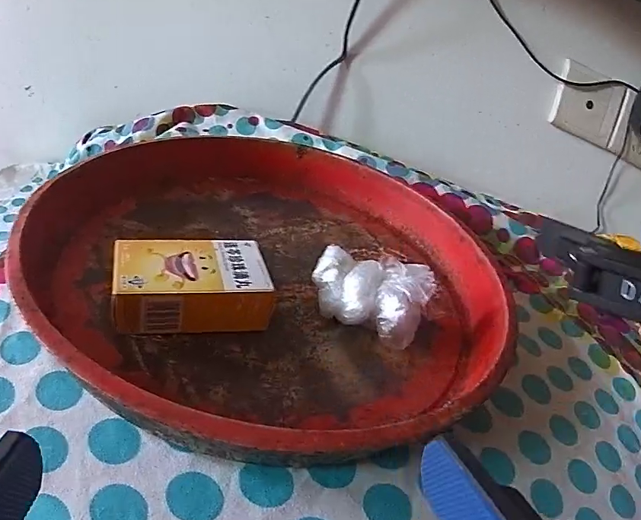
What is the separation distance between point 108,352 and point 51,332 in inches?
2.04

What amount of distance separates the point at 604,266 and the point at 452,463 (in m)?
0.120

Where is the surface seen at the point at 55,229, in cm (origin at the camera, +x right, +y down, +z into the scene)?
(-17.8, -2.3, 28.1)

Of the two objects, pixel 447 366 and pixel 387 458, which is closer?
pixel 387 458

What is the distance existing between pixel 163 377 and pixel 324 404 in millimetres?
84

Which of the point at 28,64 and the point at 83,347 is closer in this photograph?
the point at 83,347

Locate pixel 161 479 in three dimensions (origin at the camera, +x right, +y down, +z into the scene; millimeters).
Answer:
(-65, 93, 174)

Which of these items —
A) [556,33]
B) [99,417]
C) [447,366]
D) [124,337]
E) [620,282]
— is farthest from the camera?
[556,33]

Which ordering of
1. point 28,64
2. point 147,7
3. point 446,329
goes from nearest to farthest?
point 446,329, point 147,7, point 28,64

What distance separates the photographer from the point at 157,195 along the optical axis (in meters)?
0.374

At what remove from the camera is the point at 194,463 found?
18.6 centimetres

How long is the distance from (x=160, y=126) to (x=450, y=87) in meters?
0.347

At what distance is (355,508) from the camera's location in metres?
0.187

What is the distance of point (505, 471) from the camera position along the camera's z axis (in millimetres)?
222

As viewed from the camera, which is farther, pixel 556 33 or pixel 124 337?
pixel 556 33

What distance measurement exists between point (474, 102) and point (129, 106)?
0.465 m

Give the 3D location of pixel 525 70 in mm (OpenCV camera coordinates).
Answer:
(251, -223, 486)

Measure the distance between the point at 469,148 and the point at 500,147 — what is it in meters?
0.040

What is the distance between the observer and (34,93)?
61.8 cm

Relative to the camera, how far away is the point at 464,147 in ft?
1.803

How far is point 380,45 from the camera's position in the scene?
51.1 centimetres

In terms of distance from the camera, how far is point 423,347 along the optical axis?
29.1cm

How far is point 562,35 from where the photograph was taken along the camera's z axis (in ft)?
1.484
